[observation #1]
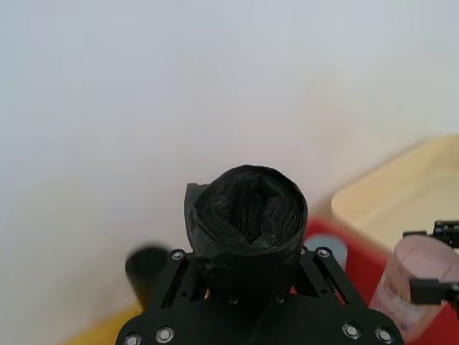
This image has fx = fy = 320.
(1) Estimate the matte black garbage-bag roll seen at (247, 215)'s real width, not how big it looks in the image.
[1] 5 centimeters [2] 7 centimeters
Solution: [1]
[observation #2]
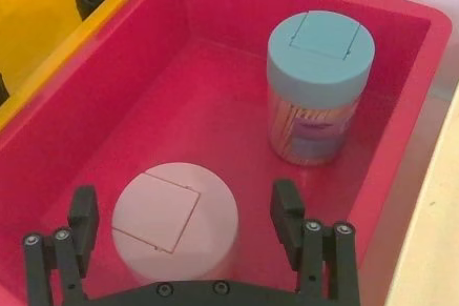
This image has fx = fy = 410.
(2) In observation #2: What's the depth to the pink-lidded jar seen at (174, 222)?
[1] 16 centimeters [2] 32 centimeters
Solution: [1]
